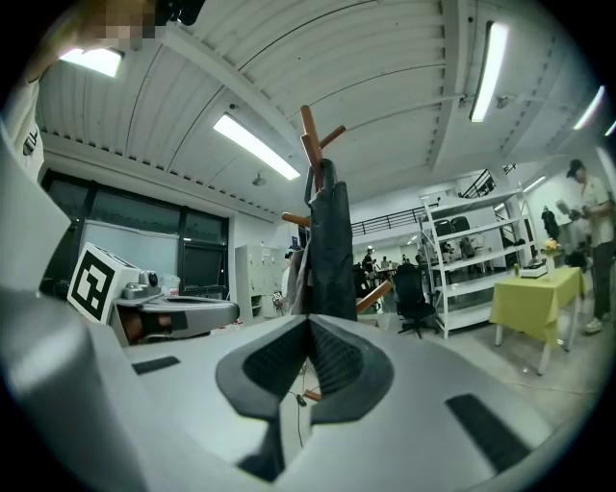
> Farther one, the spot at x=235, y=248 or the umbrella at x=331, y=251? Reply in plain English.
The spot at x=235, y=248 is more distant.
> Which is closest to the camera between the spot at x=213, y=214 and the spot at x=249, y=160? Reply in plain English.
The closer one is the spot at x=249, y=160.
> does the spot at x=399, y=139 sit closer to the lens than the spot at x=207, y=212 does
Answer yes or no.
yes
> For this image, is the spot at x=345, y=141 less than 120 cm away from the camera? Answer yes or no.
no
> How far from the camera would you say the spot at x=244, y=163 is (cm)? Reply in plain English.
Its depth is about 176 cm.
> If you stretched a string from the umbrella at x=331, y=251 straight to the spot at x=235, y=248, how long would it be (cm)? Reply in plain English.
It comes to 265 cm.
